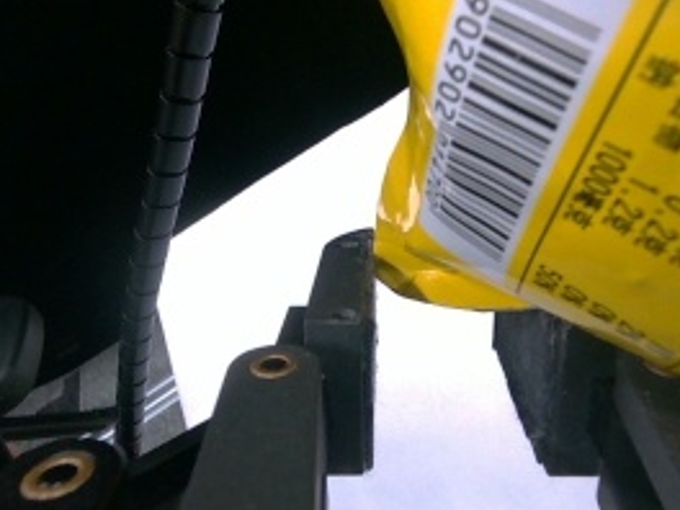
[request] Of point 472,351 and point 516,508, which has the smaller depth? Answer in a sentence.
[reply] Of point 472,351 and point 516,508, the one in front from the camera's view is point 516,508.
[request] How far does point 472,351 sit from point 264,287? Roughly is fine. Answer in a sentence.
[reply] A string stretched from point 264,287 to point 472,351 would measure 15 centimeters.
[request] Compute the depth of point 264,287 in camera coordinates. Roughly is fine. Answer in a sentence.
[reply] The camera depth at point 264,287 is 35 centimeters.
